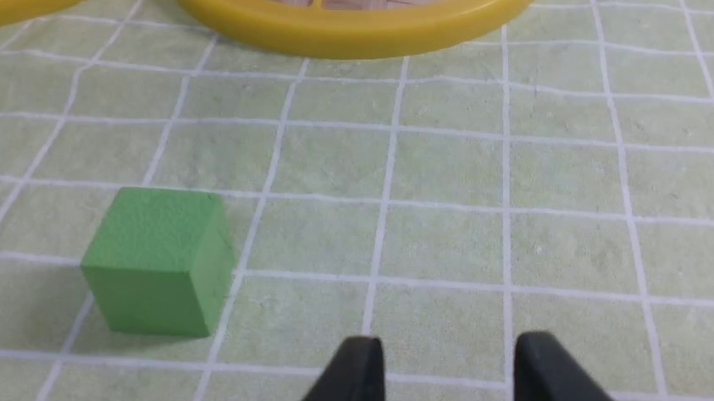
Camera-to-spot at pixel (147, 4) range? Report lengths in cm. approximately 41.3 centimetres
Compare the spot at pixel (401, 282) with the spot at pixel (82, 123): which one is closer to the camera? the spot at pixel (401, 282)
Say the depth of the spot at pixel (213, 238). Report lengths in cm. approximately 25.7 centimetres
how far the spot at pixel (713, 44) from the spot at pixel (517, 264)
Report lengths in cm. approximately 18.3 centimetres
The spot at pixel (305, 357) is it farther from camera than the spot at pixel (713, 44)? no
